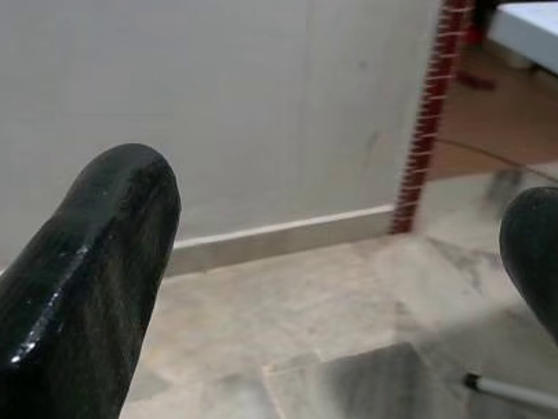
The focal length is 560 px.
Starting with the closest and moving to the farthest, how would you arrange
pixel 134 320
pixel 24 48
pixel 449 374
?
pixel 134 320
pixel 24 48
pixel 449 374

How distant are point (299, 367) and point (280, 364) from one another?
0.037m

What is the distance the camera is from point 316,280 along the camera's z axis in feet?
4.238

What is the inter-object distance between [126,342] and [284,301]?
1168mm

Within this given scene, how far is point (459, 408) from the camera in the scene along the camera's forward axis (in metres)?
1.048

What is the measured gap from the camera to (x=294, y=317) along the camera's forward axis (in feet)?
3.944

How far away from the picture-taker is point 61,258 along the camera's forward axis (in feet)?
0.225

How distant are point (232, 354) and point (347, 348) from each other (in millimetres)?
230

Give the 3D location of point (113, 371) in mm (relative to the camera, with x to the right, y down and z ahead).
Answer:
(-22, 21, 78)

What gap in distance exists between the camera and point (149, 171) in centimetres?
9.3

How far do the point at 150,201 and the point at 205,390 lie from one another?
3.364 ft

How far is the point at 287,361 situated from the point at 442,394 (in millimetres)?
300

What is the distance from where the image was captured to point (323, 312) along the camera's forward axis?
121.7cm

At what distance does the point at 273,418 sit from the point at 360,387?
0.173 meters

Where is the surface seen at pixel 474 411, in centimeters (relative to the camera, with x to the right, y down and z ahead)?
(35.9, 36.9, 104.5)

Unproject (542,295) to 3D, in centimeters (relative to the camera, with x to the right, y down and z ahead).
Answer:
(4.4, 1.4, 9.3)

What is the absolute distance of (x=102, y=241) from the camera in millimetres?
72

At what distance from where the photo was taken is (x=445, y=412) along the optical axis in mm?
1042

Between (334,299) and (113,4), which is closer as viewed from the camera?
(113,4)

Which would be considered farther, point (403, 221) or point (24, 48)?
point (403, 221)

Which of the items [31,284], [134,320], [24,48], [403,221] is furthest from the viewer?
[403,221]

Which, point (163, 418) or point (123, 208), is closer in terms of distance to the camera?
point (123, 208)

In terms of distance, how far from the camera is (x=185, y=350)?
44.07 inches
